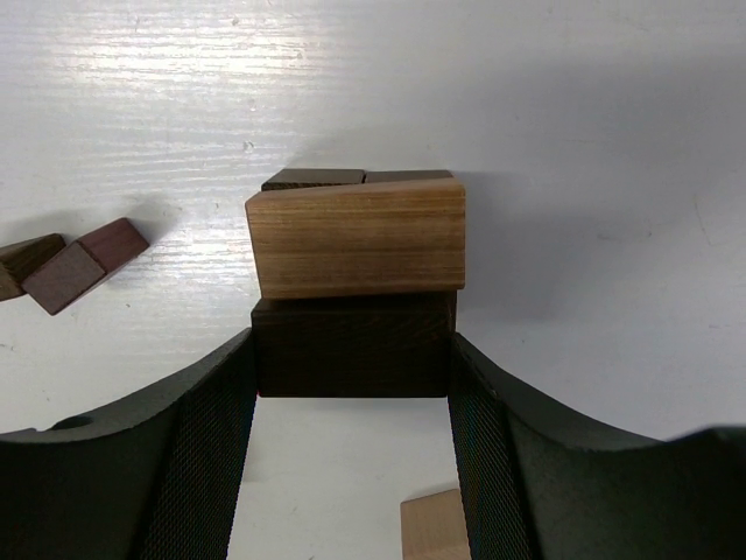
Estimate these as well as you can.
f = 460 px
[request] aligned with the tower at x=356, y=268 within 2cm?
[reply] no
